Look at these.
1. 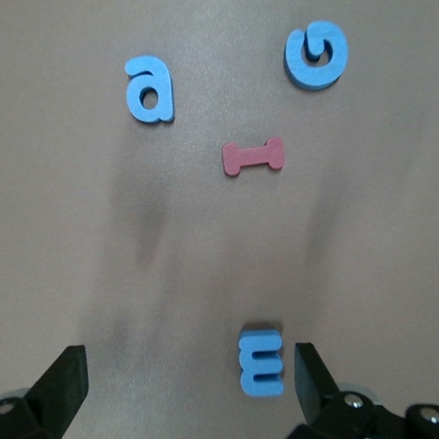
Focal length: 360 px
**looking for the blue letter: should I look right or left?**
Left

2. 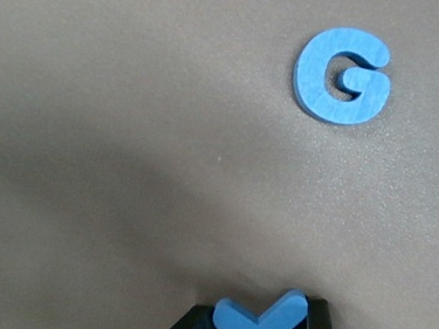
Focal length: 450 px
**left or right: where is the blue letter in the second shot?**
Right

